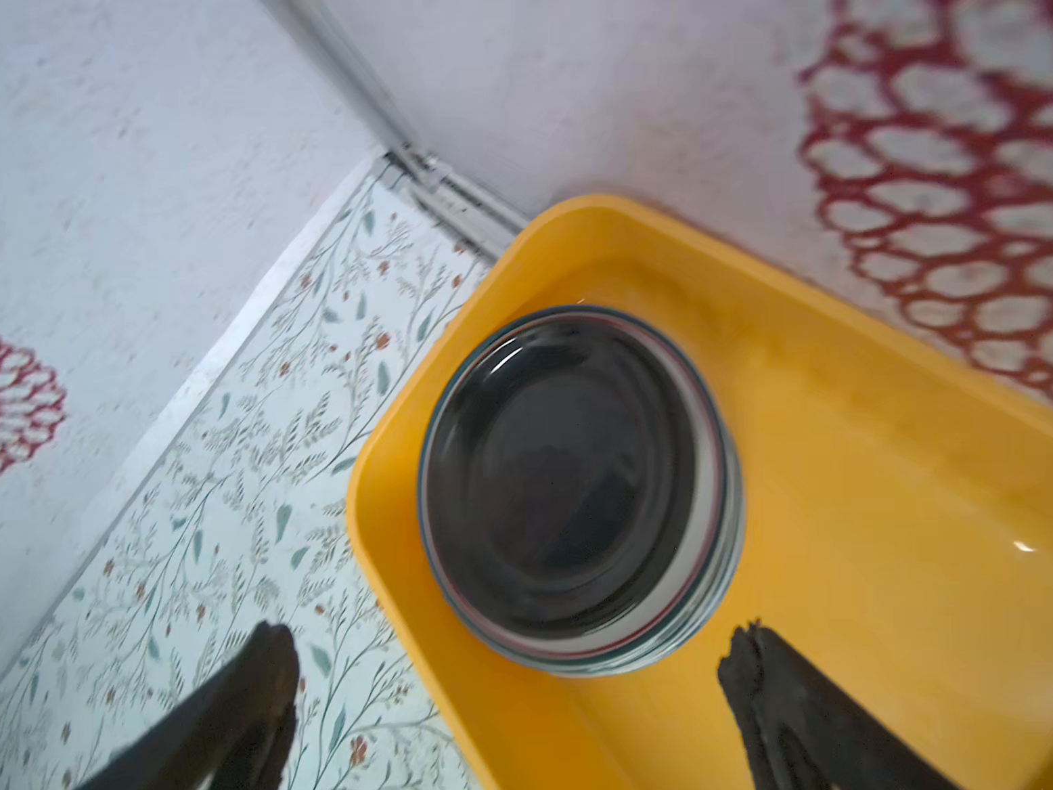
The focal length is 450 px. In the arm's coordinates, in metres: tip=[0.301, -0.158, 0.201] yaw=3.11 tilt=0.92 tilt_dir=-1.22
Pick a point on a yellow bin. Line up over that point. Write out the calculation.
Yellow bin: at (961, 543)
Where the gripper would land: (645, 613)
Gap right in the picture: about 0.134 m
Gap up in the picture: about 0.026 m
Picture right, in the arm's axes = (cos(yaw), sin(yaw)) = (cos(3.11), sin(3.11)) = (-1.000, 0.032)
Picture up, in the arm's axes = (-sin(yaw), cos(yaw)) = (-0.032, -1.000)
Move = gap right * picture right + gap up * picture up = 0.134 * (-1.000, 0.032) + 0.026 * (-0.032, -1.000) = (-0.135, -0.022) m
Target = tip + move = (0.301, -0.158) + (-0.135, -0.022) = (0.166, -0.180) m
Distance to move = sqrt((-0.135)^2 + (-0.022)^2) = 0.137 m
Lined up to begin with (within 0.02 m)? 0.137 >= 0.02, so no
